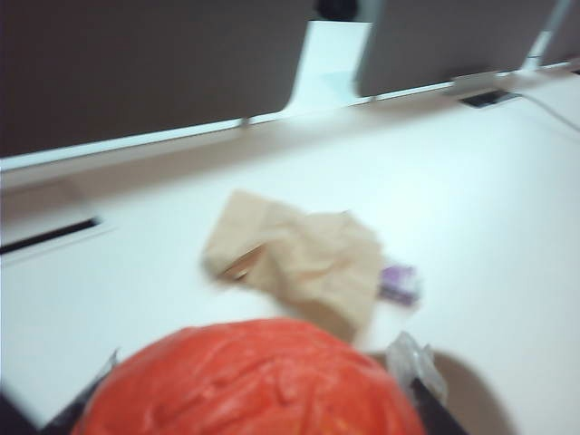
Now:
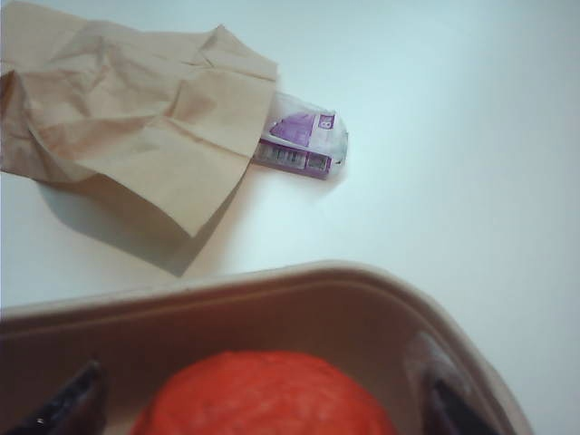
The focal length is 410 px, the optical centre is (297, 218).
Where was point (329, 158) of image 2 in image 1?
[412, 294]
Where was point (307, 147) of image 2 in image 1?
[400, 287]
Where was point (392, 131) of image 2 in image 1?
[445, 278]
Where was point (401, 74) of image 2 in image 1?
[448, 239]
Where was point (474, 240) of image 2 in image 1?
[495, 349]
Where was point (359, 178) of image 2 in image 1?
[428, 306]
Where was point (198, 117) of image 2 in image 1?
[346, 268]
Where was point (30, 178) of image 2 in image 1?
[274, 294]
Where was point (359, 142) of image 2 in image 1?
[426, 284]
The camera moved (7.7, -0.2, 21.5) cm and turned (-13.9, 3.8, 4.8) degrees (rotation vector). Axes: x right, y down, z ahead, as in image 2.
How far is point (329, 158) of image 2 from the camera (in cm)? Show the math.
Same point in image 1: (412, 294)
Lens distortion: small
Without the rotation = (412, 294) rotated by (13.9, -3.8, -4.8) degrees = (384, 185)
Shift in x = 384 - 329 = 55 px
Pixels from centre = 384 - 297 = 87 px
Depth = (focal length * move right - pixels from centre * move ahead) / shift = (410 * 7.7 - 87 * 21.5) / 55 = (3157 - 1870.5) / 55 = 1286.5 / 55 = 23.4 cm
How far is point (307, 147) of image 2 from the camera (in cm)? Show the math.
Same point in image 1: (400, 287)
Lens distortion: small
Without the rotation = (400, 287) rotated by (13.9, -3.8, -4.8) degrees = (372, 179)
Shift in x = 372 - 307 = 65 px
Pixels from centre = 372 - 297 = 75 px
Depth = (focal length * move right - pixels from centre * move ahead) / shift = (410 * 7.7 - 75 * 21.5) / 65 = (3157 - 1612.5) / 65 = 1544.5 / 65 = 23.8 cm
